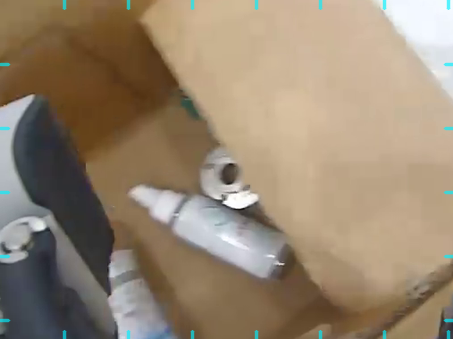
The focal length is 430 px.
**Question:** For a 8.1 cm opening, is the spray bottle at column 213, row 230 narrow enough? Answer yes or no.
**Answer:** Yes.

